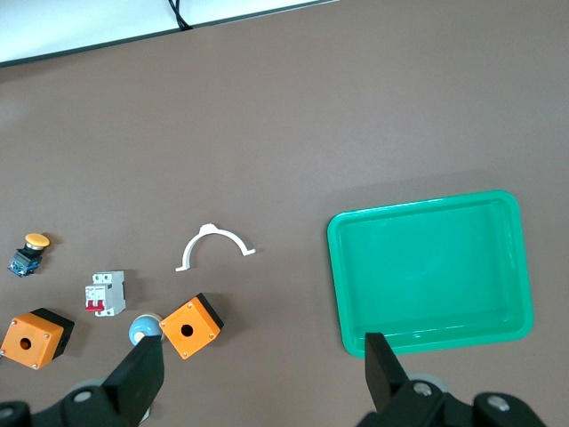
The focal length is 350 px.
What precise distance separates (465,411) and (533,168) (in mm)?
657

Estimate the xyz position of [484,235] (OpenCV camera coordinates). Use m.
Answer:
(0.358, 0.037, 0.617)

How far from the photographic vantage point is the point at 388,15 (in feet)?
2.031

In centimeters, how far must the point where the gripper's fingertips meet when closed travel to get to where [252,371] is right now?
54.6

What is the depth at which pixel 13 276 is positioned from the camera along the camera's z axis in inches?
26.63

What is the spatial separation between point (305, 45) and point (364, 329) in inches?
21.05

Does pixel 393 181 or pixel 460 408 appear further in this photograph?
pixel 393 181

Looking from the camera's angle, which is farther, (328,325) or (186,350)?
(328,325)

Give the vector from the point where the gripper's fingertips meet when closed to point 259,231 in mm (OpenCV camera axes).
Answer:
(-40, -28, 480)

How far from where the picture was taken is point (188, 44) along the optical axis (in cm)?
64.3

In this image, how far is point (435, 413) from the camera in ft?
0.309

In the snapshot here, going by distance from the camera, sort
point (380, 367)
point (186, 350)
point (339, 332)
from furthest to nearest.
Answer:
point (339, 332)
point (186, 350)
point (380, 367)

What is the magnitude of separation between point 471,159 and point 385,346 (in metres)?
0.586

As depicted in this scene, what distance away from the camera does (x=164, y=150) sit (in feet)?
2.136

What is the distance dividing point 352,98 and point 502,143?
28.1cm

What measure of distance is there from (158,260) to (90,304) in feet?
0.443

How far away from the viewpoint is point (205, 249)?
2.136ft

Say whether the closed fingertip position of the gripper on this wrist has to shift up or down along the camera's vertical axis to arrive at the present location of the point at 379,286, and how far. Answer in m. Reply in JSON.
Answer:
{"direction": "down", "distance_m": 0.073}

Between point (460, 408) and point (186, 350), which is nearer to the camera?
point (460, 408)

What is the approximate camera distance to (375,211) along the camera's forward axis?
610 millimetres

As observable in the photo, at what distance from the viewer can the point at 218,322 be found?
0.632m

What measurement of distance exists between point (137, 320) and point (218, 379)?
19.0 cm

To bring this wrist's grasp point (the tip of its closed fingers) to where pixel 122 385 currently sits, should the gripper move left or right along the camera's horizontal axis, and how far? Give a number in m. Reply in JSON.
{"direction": "left", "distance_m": 0.044}

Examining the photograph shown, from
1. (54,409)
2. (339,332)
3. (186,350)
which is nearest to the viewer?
(54,409)

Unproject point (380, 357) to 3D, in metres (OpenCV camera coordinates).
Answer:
(0.035, 0.052, 0.126)

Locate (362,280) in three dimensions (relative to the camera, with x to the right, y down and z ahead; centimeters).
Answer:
(13.9, 12.1, 63.4)

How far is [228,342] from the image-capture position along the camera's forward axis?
65.3cm
